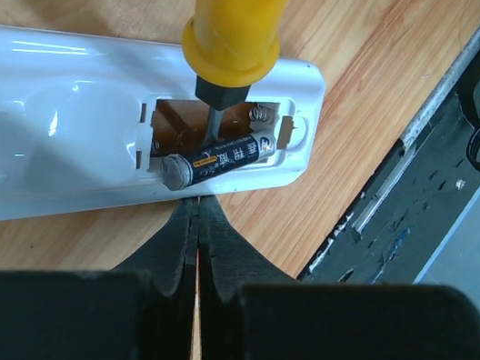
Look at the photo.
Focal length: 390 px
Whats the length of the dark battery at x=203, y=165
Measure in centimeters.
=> Approx. 3.9cm
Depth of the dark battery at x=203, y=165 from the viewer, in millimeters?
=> Approx. 115mm
